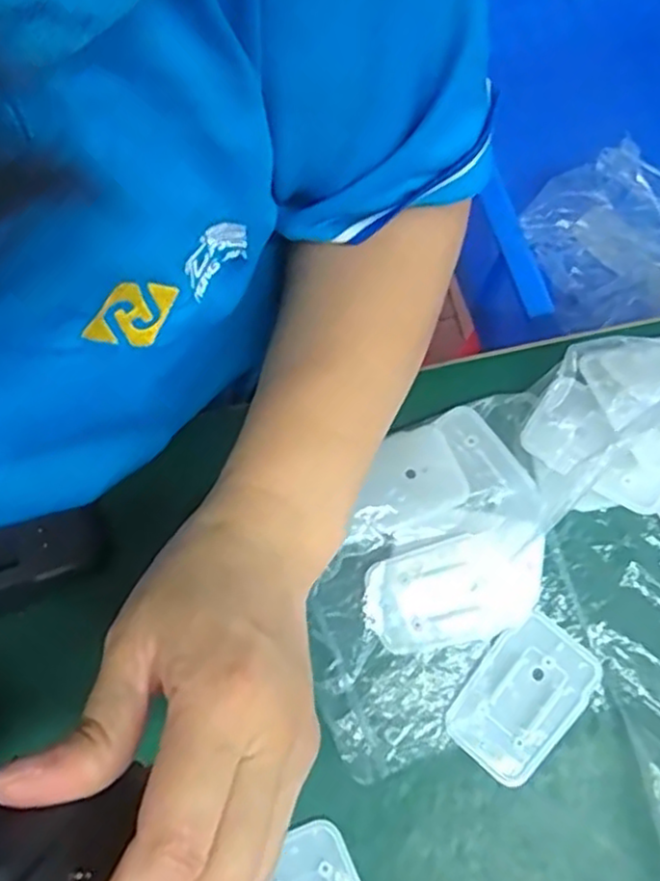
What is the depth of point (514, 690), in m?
0.309
